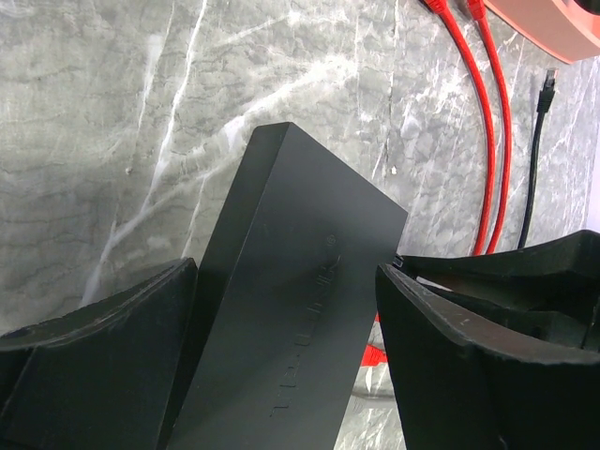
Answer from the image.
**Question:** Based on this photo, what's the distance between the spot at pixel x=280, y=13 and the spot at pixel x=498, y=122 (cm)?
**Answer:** ~25.9 cm

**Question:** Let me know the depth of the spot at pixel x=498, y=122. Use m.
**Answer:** ~0.339 m

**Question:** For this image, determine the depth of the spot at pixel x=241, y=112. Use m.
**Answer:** ~0.161 m

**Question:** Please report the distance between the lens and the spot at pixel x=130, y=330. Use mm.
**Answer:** ~94 mm

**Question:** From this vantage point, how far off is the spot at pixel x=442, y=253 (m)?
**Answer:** ~0.296 m

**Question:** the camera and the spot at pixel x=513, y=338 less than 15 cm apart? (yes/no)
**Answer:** yes

